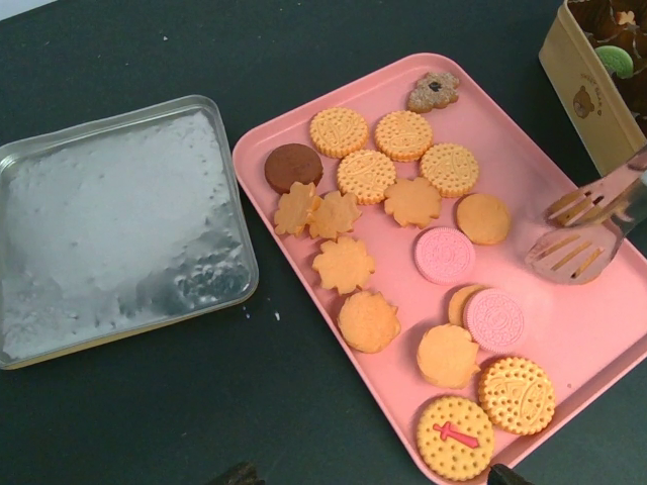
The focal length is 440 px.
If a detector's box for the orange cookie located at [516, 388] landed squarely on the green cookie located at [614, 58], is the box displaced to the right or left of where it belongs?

right

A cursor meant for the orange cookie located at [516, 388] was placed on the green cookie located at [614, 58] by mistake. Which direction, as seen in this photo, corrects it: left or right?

left

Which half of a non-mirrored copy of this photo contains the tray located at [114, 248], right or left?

left

